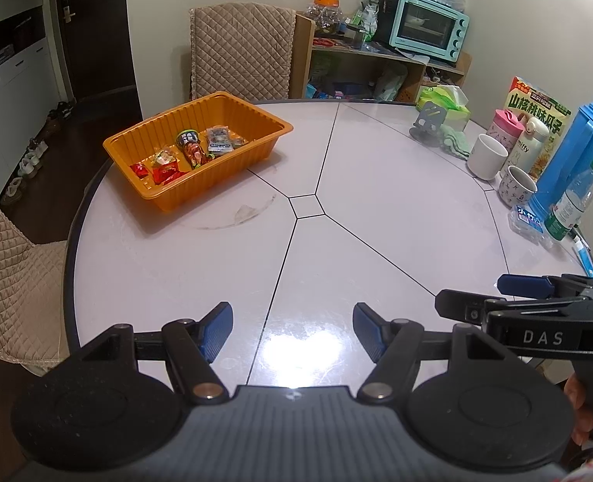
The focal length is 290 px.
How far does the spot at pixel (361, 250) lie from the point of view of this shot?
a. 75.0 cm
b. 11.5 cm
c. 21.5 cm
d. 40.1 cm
d.
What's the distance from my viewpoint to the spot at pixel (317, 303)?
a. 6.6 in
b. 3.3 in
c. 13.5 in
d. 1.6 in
c.
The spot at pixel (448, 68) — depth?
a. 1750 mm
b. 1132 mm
b.
